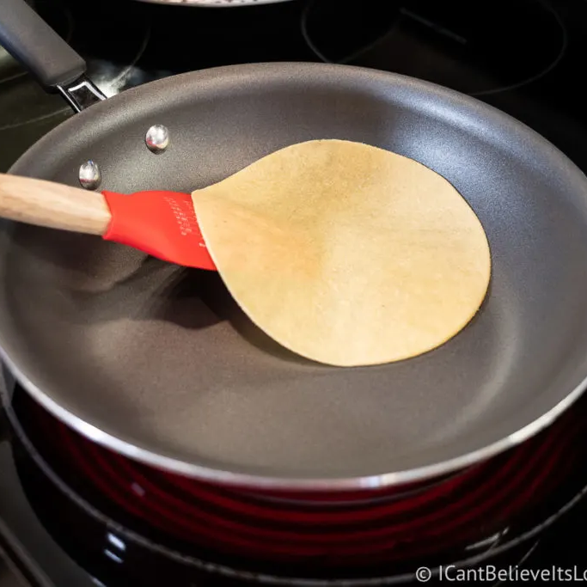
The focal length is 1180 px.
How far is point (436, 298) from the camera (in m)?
0.565
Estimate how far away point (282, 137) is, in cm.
63.7
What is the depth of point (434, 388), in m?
0.536
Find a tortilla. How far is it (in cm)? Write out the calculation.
Pixel: (347, 253)
Endpoints: (197, 210), (486, 290)
Size in the image = √((486 − 197)² + (290 − 210)²) = 300 px
Actual size ≈ 14.8 cm
Distance from the camera = focal length × actual size / size in the image = 1180 × 14.8 / 300 = 58.2 cm
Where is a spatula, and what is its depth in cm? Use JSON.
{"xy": [43, 203], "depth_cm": 51.9}
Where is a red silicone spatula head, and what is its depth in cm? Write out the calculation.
Pixel: (158, 226)
Endpoints: (102, 193), (214, 263)
Size in the image = √((214 − 102)² + (263 − 193)²) = 132 px
Actual size ≈ 6.2 cm
Distance from the camera = focal length × actual size / size in the image = 1180 × 6.2 / 132 = 55.4 cm
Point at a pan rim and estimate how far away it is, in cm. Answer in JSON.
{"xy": [329, 484], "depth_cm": 44.7}
